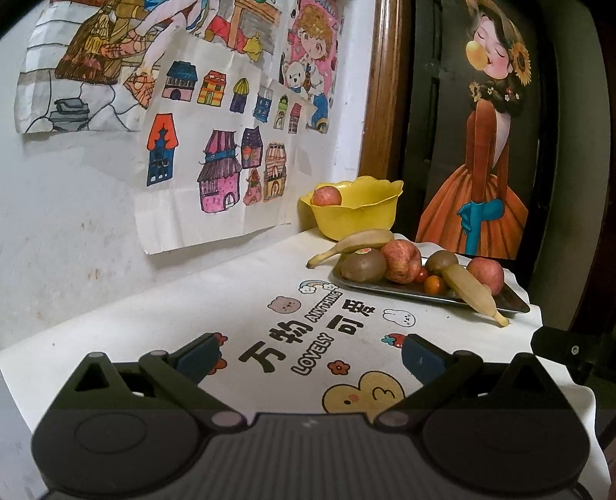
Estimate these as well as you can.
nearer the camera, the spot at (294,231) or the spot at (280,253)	The spot at (280,253)
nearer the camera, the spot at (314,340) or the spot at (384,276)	The spot at (314,340)
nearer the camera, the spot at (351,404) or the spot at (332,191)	The spot at (351,404)
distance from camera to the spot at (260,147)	42.4 centimetres
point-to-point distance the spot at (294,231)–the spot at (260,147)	22.4 centimetres
